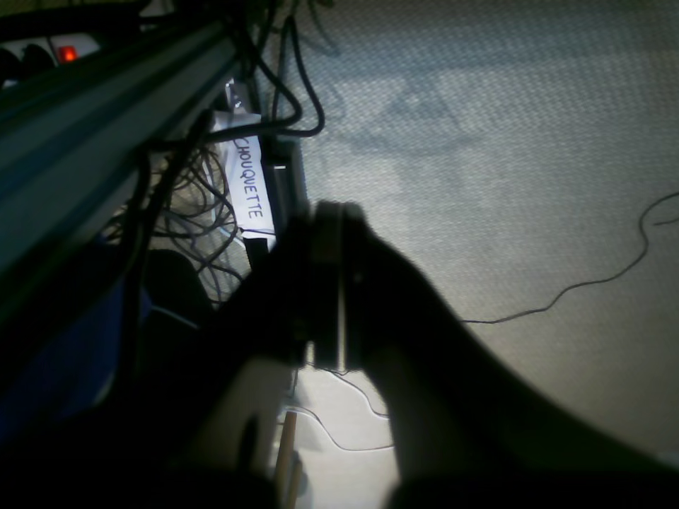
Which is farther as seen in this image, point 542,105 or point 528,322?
point 528,322

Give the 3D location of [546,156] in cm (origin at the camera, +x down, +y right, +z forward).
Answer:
(-15.6, 32.9, 62.1)

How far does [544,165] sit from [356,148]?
1.001 ft

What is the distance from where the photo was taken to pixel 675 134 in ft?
1.964

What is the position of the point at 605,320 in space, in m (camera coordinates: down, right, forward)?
(0.139, 0.555, 0.816)

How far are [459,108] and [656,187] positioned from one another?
370mm

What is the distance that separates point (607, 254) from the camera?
724 mm

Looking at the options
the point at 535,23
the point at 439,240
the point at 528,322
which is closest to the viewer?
the point at 535,23

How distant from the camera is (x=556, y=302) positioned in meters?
0.789

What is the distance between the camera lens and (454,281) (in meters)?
0.759

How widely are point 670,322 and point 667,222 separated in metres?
0.269

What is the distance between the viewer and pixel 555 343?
857 millimetres

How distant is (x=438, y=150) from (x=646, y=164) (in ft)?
1.109

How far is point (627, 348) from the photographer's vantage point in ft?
2.841

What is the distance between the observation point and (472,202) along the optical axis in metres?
0.667

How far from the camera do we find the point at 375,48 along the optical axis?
538mm

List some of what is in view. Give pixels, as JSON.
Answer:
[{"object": "metal frame rail", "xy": [20, 162]}]

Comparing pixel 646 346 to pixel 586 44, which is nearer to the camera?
pixel 586 44
